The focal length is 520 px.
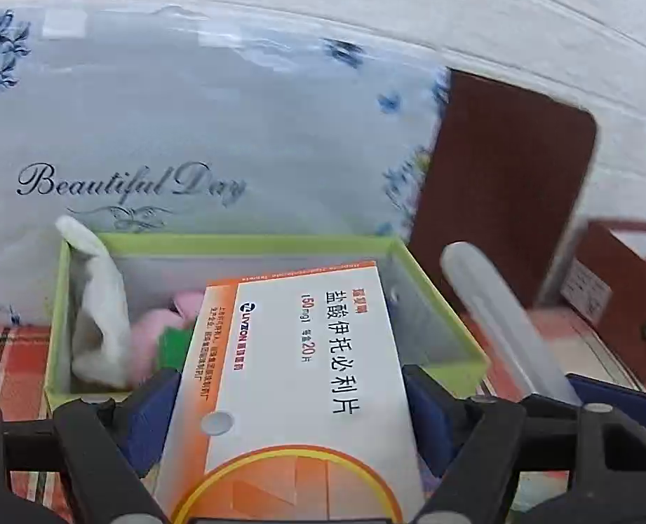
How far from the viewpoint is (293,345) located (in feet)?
0.46

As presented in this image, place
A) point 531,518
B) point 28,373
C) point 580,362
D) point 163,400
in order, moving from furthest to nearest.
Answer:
point 580,362 → point 28,373 → point 163,400 → point 531,518

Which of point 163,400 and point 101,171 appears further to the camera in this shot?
point 101,171

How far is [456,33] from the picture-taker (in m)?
0.40

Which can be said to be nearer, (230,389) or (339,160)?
(230,389)

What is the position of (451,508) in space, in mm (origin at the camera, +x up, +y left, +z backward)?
(-34, -18, -66)

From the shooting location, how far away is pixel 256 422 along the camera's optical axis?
4.79 inches

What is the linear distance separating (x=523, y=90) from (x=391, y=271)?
206 millimetres

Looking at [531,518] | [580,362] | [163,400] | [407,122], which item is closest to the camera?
[531,518]

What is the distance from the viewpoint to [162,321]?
0.37 metres

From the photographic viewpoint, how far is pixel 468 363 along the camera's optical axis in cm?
35.2

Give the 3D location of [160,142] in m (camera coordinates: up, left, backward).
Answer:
(0.085, 0.116, -0.353)

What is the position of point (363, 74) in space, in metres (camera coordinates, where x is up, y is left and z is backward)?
(0.141, -0.032, -0.375)

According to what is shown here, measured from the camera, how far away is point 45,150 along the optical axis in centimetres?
32.5

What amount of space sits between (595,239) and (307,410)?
546mm

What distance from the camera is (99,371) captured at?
0.989ft

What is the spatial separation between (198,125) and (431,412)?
292 mm

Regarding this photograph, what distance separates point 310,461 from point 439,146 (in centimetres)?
36.3

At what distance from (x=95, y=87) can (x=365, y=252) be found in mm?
258

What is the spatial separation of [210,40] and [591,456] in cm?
33.4

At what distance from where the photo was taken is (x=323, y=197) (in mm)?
420

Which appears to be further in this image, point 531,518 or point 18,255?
point 18,255

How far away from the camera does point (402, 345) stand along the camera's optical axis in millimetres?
440
